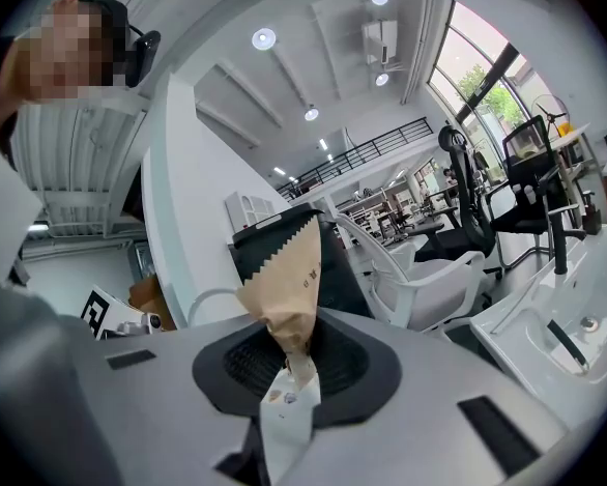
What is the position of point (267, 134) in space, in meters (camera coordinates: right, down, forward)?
(-1.247, -3.807, 4.689)

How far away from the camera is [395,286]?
1.740 feet

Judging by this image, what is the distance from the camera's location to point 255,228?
692mm

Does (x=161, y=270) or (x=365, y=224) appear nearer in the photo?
(x=161, y=270)

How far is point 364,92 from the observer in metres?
3.64

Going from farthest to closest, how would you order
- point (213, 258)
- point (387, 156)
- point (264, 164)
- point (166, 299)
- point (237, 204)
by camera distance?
point (264, 164) > point (387, 156) > point (237, 204) > point (166, 299) > point (213, 258)

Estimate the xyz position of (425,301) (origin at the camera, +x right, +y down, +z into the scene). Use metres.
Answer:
(0.431, 0.211, 0.464)

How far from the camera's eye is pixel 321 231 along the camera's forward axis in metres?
0.75

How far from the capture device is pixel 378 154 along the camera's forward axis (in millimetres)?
4409

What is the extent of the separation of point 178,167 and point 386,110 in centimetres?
635.5

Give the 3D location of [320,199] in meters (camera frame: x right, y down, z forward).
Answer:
(0.568, -1.432, 5.013)

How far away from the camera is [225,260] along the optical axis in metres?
0.69

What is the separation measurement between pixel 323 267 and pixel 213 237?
535mm

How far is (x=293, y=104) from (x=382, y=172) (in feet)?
12.13

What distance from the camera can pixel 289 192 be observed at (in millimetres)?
5265

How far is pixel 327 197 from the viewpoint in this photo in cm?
492.4

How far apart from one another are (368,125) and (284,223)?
585.3cm

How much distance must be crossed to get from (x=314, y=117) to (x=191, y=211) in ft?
16.75

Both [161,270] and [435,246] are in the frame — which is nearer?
[435,246]

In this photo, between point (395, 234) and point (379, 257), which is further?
point (395, 234)

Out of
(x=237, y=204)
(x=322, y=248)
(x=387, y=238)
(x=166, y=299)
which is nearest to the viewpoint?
(x=322, y=248)

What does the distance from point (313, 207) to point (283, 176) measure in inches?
222.40

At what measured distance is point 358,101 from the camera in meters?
3.95
